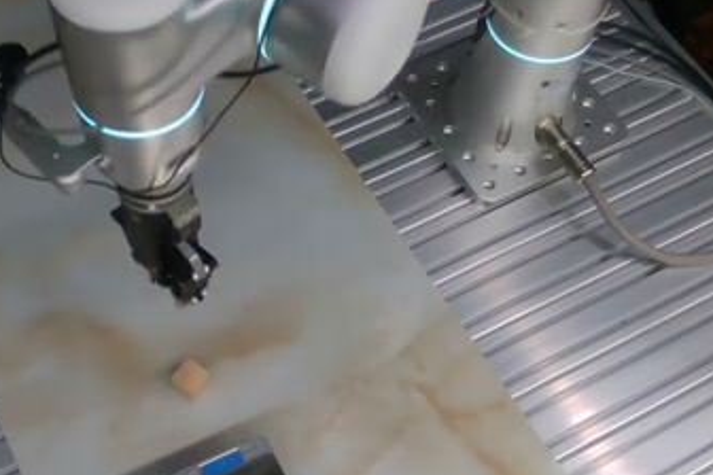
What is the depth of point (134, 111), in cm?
69.8
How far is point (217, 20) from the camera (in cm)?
67.0
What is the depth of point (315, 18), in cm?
66.7
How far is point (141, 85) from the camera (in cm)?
67.6
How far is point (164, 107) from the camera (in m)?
0.70
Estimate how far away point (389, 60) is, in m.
0.69
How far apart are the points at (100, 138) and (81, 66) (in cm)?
8.3
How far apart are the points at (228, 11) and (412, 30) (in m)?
0.13
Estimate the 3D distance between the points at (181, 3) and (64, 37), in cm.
8.4
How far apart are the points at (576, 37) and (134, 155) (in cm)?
55.6
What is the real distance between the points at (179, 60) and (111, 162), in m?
0.12
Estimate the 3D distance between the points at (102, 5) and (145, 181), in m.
0.19
